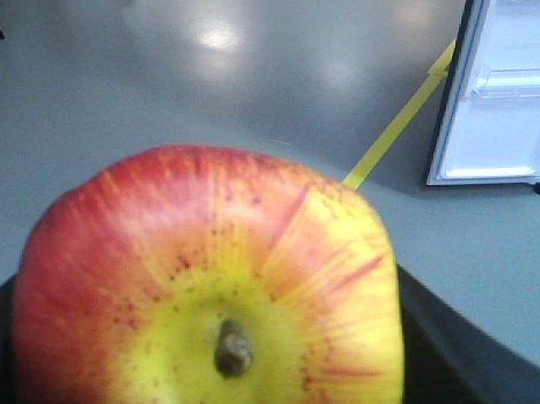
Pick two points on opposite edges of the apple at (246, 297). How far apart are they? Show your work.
Physical span ≈ 6.0 cm
Endpoints: (14, 297), (398, 297)
Span in the image = 398 - 14 = 384 px
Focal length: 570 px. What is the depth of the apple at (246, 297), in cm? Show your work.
Depth = focal length · physical span / span in the image = 570 · 6.0 / 384 = 8.9 cm
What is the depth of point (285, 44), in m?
2.751
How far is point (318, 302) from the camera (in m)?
0.087
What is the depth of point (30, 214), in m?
1.824
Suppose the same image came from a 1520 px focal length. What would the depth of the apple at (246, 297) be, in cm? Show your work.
Depth = focal length · physical span / span in the image = 1520 · 6.0 / 384 = 23.8 cm
